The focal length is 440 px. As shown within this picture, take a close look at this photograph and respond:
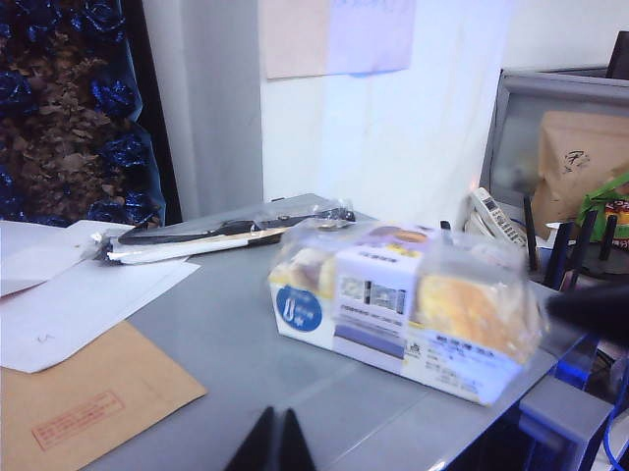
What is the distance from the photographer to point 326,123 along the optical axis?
2.103ft

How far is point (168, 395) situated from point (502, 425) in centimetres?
16.9

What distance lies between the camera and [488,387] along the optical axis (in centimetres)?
21.6

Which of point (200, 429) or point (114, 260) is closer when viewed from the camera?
point (200, 429)

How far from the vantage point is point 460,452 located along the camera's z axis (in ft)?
0.650

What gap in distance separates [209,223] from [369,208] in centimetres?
41.7

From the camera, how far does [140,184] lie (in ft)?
1.754

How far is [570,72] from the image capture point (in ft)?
4.407

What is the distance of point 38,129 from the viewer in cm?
47.5

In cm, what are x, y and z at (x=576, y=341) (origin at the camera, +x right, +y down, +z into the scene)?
(15.6, 6.5, 27.6)

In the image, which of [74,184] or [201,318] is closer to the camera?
[201,318]

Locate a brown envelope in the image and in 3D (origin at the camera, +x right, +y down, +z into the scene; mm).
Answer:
(88,402), at (-110, 78, 211)

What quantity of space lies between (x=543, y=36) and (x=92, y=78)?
1.286 meters

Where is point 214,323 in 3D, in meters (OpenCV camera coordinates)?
(-0.066, 0.053, 0.274)

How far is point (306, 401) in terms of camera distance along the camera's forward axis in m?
0.220

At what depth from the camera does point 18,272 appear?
1.021 feet

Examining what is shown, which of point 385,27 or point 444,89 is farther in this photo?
point 444,89

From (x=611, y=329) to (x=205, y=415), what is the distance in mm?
202
